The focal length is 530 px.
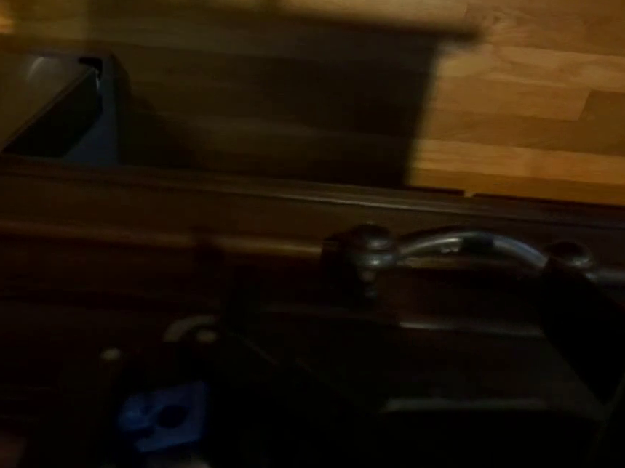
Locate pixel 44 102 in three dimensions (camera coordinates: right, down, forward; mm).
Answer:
(-291, -143, 570)

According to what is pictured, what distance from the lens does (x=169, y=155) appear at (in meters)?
0.828

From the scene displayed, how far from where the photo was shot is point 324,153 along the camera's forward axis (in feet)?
2.740

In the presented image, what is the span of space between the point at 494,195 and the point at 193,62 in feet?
1.705

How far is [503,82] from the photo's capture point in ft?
2.562

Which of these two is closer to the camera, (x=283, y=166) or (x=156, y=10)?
(x=156, y=10)

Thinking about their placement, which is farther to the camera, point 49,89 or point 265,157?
point 265,157

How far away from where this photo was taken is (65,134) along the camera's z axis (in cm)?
60.9

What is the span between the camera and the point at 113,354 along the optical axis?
107 mm

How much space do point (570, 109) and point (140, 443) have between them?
0.845 meters

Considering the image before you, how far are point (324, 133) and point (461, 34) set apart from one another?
0.236 m

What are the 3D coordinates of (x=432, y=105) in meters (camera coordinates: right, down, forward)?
(0.178, -0.191, 0.796)

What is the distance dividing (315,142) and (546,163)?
1.211 feet

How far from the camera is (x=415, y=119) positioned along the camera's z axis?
2.653 ft

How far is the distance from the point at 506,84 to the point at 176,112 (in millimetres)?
486

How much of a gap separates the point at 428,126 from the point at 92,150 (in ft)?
1.593

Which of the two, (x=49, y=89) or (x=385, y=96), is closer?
(x=49, y=89)

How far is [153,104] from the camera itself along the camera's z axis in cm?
78.2

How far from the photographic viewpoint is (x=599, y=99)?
80.0cm

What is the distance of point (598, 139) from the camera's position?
0.836m

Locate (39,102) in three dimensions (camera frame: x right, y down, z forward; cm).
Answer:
(-29.7, -14.4, 57.2)
